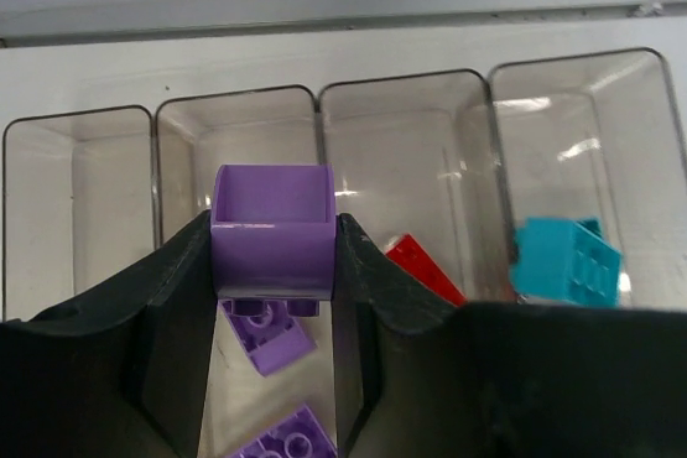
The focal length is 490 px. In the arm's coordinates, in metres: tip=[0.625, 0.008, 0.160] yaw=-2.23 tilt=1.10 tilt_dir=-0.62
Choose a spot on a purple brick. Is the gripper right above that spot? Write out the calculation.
Purple brick: at (298, 436)
Where the gripper would land: (271, 223)
Gap right in the image ≈ 0.004 m
Gap up in the image ≈ -0.095 m
Image right, in the arm's axes = (cos(yaw), sin(yaw)) = (cos(-2.23), sin(-2.23)) = (-0.612, -0.790)
Image up, in the arm's axes = (-sin(yaw), cos(yaw)) = (0.790, -0.612)
Move = gap right * image right + gap up * image up = 0.004 * (-0.612, -0.790) + (-0.095) * (0.790, -0.612) = (-0.077, 0.055) m
Goal = tip + move = (0.625, 0.008) + (-0.077, 0.055) = (0.548, 0.063) m
Distance to move = sqrt((-0.077)^2 + 0.055^2) = 0.095 m
Lined up (within 0.02 m)? 0.095 >= 0.02, so no
